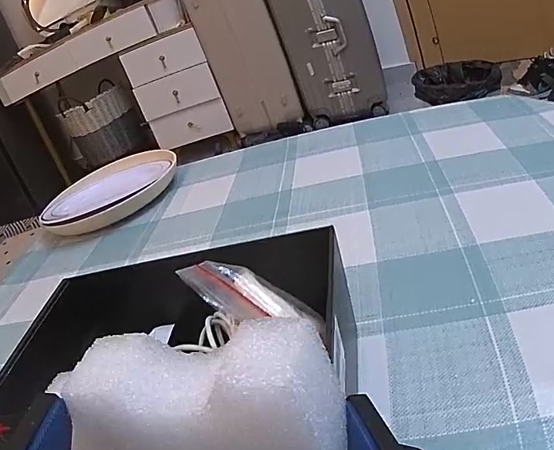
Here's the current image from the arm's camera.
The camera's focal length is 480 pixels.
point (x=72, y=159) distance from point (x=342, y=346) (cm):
232.4
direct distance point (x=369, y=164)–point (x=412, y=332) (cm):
24.6
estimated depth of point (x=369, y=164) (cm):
47.7
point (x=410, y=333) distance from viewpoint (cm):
26.4
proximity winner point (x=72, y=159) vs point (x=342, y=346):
point (x=342, y=346)
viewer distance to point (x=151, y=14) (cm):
173.7
